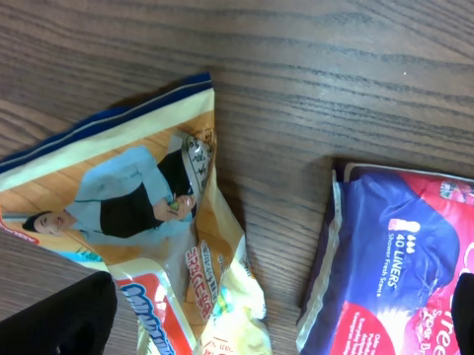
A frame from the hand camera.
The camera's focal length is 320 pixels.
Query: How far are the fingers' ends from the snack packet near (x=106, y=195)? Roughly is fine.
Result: 9 centimetres
